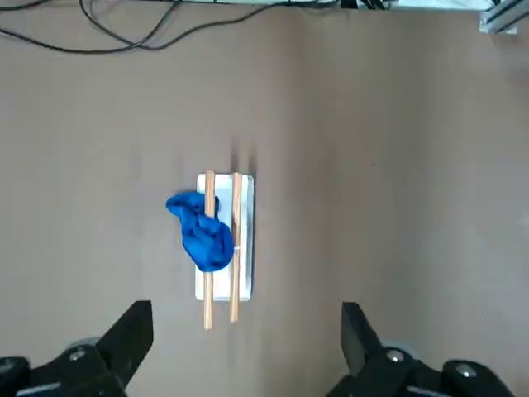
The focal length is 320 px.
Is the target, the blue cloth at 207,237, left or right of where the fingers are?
left

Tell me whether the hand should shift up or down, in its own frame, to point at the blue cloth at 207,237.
down

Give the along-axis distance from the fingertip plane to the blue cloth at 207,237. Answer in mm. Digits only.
302

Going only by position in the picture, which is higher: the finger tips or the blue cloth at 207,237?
the blue cloth at 207,237

